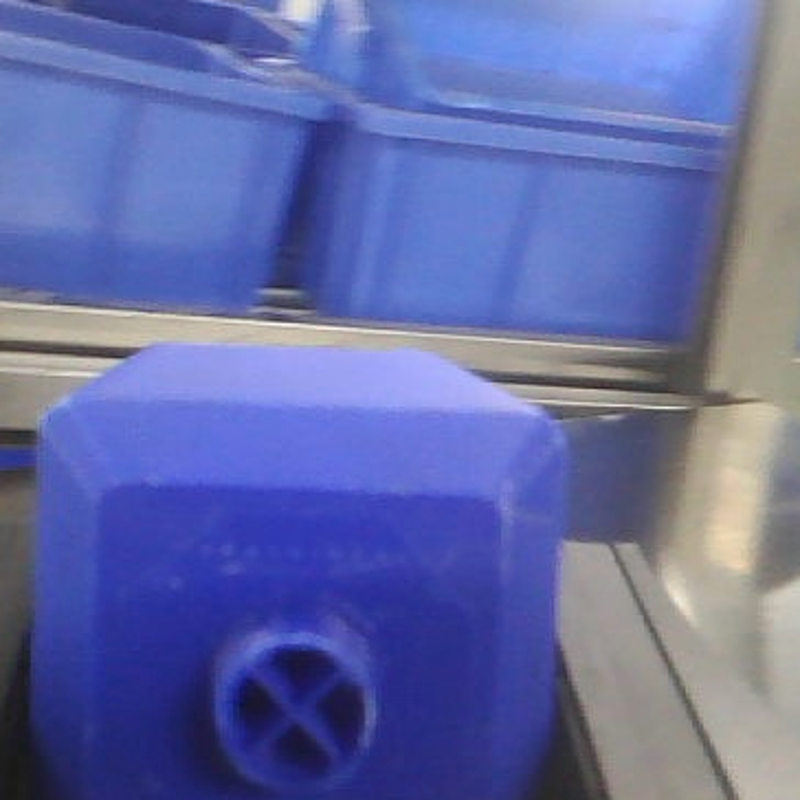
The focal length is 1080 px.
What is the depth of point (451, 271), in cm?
78.0
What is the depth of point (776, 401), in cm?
79.2
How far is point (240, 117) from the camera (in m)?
0.750
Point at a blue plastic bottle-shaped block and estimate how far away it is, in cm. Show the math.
Position in the image: (297, 554)
Endpoints: (35, 615), (553, 638)
Span in the image = sqrt((553 - 35)^2 + (638 - 615)^2) = 519 px
Real span: about 4.3 cm
Depth = focal length * real span / span in the image = 1080 * 4.3 / 519 = 8.9 cm
